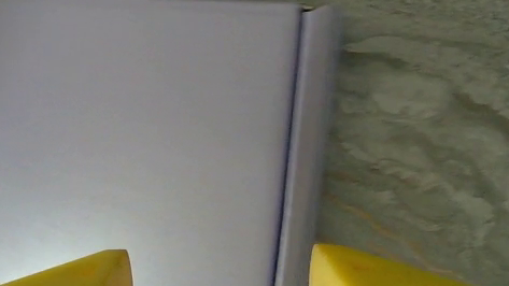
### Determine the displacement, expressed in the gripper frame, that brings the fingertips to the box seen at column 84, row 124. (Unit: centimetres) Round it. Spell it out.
left: five centimetres / up: zero centimetres / forward: seven centimetres

